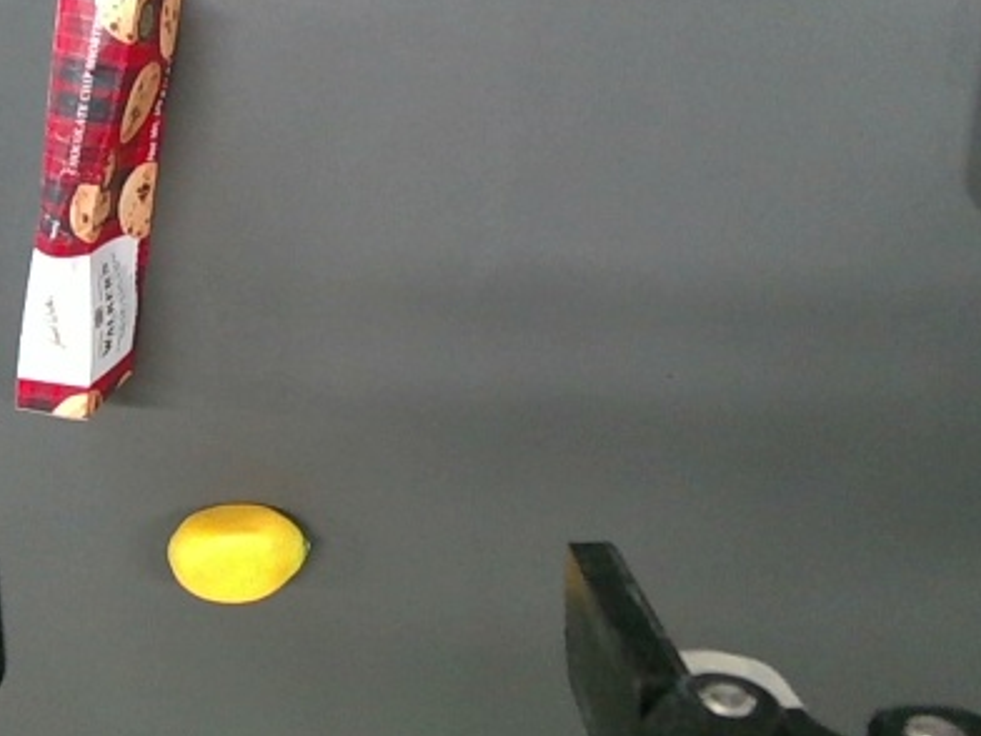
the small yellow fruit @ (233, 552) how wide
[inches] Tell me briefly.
Width-wise, the small yellow fruit @ (233, 552) comes in at 2.3 in.
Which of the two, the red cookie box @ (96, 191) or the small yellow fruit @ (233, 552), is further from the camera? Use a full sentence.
Of the red cookie box @ (96, 191) and the small yellow fruit @ (233, 552), the more remote from the camera is the small yellow fruit.
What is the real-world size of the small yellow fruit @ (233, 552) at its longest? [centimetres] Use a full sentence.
The maximum extent of the small yellow fruit @ (233, 552) is roughly 8.3 cm.
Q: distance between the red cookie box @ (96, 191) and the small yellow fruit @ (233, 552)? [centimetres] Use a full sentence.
A string stretched from the red cookie box @ (96, 191) to the small yellow fruit @ (233, 552) would measure 22.7 cm.
